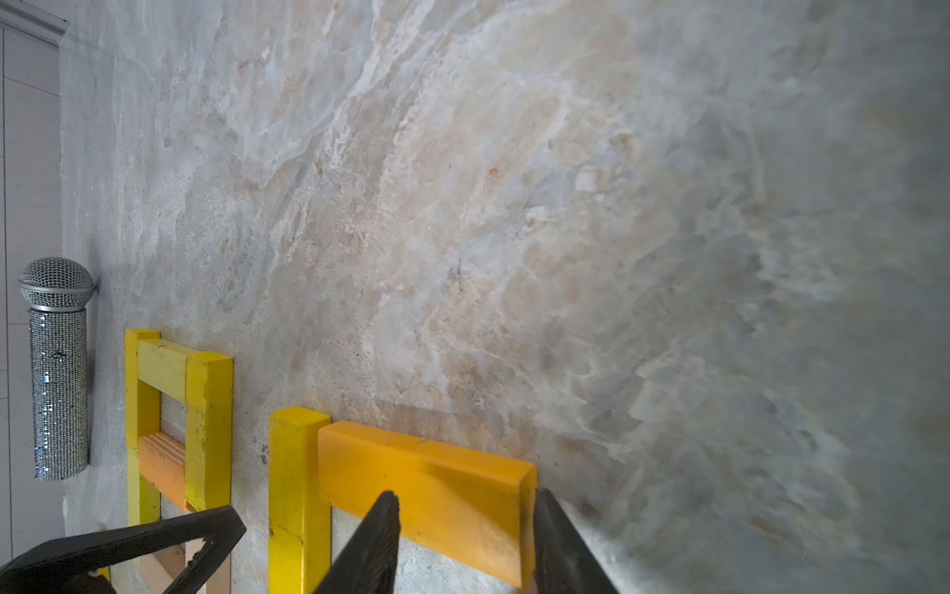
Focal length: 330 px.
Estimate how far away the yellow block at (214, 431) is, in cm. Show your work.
Real size: about 3.0 cm
Edges: (185, 431), (231, 432)
Apparent size = sqrt((231 - 185)^2 + (432 - 431)^2) = 46 px
Distance = focal length * real size / apparent size = 330 * 3.0 / 46 = 21.5 cm
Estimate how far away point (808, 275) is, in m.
0.076
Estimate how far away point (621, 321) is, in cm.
9.7
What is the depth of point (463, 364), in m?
0.125
